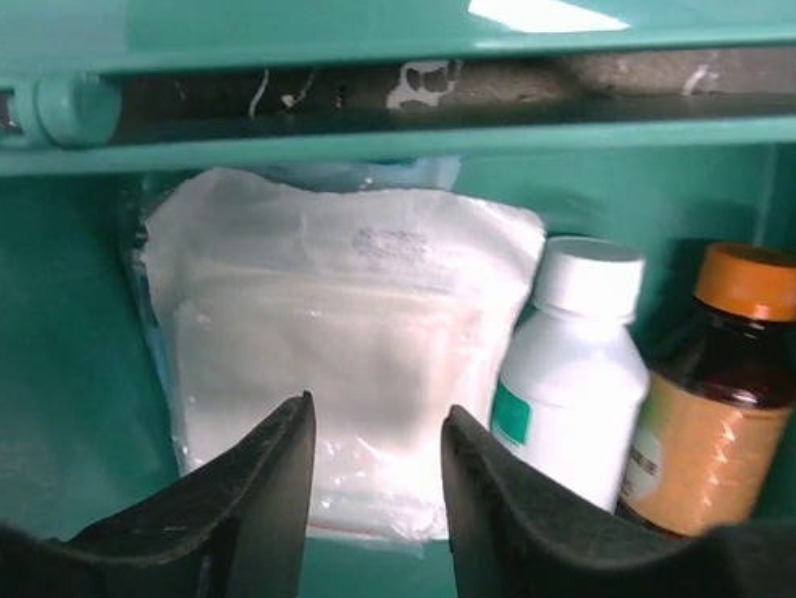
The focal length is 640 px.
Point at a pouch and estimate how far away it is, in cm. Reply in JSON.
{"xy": [338, 327], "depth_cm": 16.6}
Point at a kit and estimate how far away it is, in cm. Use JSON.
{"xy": [8, 367], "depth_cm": 12.5}
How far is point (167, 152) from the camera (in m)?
0.077
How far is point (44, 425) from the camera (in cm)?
14.0
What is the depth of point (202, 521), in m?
0.080
